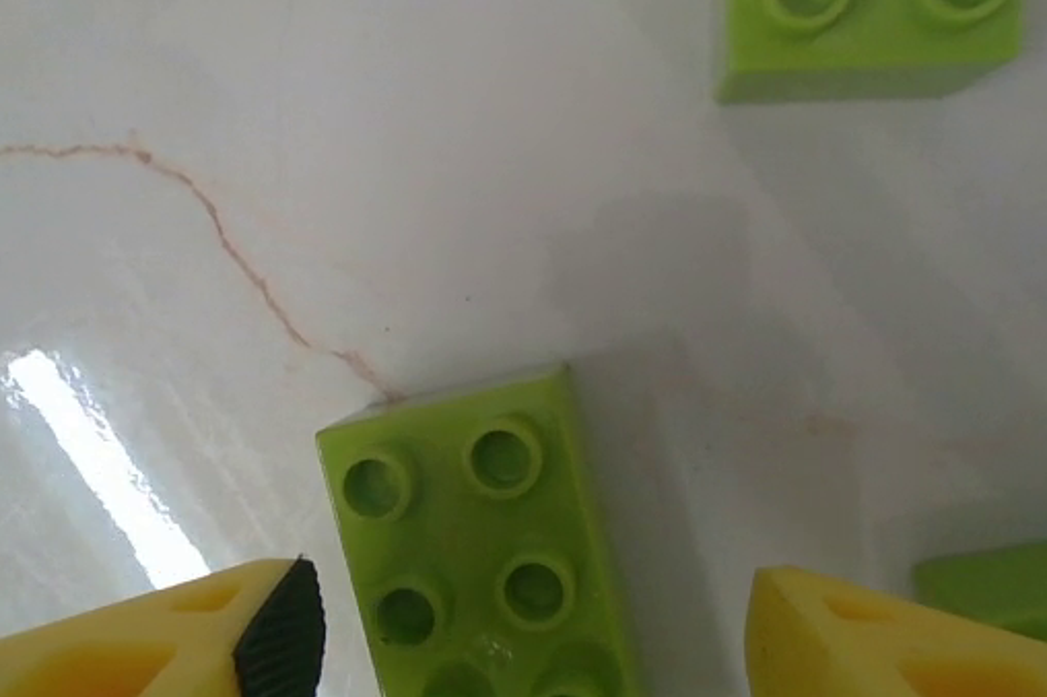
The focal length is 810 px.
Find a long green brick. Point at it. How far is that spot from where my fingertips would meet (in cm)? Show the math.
Where the fingertips would meet: at (531, 599), depth ~ 9.4 cm
Long green brick: at (493, 599), depth ~ 9.8 cm
Ahead = object depth - fingertip depth = 9.8 - 9.4 = 0.4 cm
Right of the fingertips ~ -0.4 cm
Down from the fingertips ~ 0.1 cm
Distance = sqrt(ahead**2 + right**2 + down**2) = sqrt(0.4**2 + (-0.4)**2 + 0.1**2) = 0.6 cm
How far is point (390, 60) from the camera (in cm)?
11.6
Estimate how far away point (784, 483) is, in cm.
11.0
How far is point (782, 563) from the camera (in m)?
0.111
